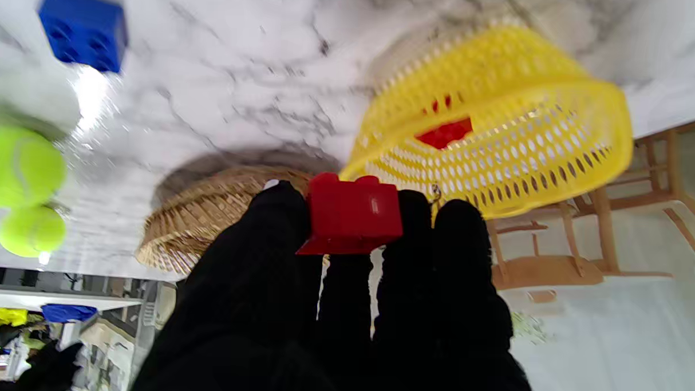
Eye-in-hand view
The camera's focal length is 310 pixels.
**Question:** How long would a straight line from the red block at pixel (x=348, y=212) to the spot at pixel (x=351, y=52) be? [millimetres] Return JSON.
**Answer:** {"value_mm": 129}

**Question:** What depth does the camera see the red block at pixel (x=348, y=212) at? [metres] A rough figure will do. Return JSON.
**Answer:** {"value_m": 0.11}

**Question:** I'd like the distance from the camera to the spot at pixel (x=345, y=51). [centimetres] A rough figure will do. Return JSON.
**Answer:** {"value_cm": 20}

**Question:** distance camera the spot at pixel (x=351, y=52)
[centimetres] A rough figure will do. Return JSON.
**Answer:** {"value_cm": 20}

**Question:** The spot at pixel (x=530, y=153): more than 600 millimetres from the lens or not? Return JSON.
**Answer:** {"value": false}

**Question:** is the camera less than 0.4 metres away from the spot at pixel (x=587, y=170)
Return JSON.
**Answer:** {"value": true}

